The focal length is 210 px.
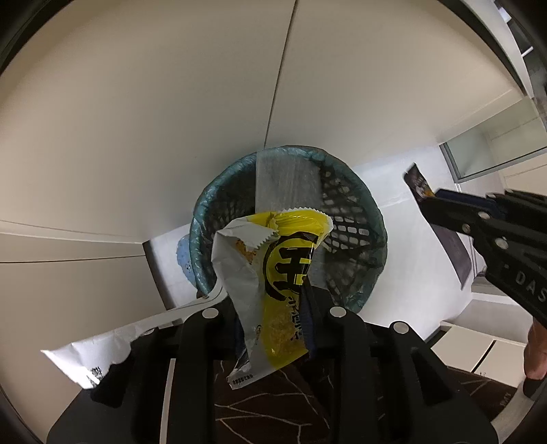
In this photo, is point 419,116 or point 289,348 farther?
point 419,116

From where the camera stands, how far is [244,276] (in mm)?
100

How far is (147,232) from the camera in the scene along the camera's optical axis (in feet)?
1.62

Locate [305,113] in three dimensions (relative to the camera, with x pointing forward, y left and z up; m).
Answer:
(0.223, -0.040, 0.132)

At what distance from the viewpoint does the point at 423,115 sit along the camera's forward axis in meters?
0.31

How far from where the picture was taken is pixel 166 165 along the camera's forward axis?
0.720 ft

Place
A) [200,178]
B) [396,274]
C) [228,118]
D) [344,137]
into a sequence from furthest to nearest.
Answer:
[396,274] → [344,137] → [200,178] → [228,118]

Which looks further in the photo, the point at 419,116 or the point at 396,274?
the point at 396,274

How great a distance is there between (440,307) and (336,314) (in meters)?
0.94

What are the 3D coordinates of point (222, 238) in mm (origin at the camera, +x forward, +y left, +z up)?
(105, 25, -7)

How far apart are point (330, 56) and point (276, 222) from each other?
0.15 m

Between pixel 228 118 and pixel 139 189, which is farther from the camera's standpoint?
pixel 139 189

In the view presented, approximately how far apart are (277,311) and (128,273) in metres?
0.54

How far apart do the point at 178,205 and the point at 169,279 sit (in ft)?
1.12

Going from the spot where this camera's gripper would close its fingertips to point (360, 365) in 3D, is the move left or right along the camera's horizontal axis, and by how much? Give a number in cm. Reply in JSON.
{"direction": "right", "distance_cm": 2.7}

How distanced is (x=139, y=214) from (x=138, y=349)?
34.8 centimetres

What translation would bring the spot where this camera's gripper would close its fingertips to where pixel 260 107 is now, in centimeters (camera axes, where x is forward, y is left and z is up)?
(5.2, 1.1, 14.9)

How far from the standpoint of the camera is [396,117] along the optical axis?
11.76 inches

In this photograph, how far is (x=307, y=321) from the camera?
0.08 m

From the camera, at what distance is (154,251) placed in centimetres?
61.2

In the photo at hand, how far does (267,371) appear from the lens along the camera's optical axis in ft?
0.30

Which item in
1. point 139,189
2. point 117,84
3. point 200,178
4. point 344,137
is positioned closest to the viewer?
point 117,84

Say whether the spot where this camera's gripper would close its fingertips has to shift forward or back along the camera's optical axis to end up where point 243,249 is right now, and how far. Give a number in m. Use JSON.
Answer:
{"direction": "back", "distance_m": 0.026}

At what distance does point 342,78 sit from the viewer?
0.16 m

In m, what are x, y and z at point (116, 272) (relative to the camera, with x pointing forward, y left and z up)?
(0.409, 0.386, -0.118)

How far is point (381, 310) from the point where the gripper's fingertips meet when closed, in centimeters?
64.1

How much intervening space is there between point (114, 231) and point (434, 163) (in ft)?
3.72
